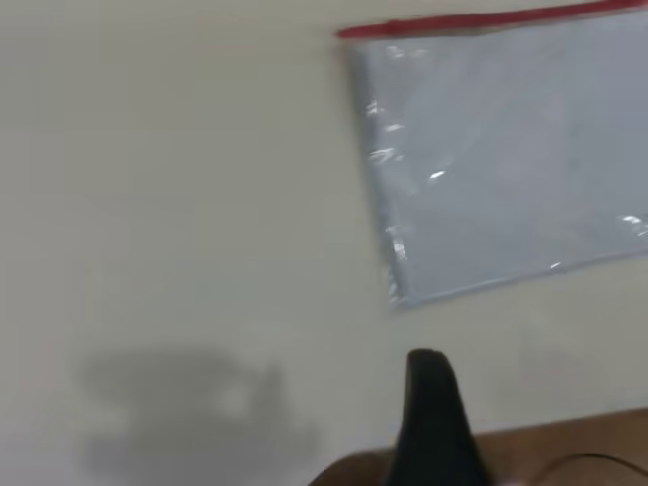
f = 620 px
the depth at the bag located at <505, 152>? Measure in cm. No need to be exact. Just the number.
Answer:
53
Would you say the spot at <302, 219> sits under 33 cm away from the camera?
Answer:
No.
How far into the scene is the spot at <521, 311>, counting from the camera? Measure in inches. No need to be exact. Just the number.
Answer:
20
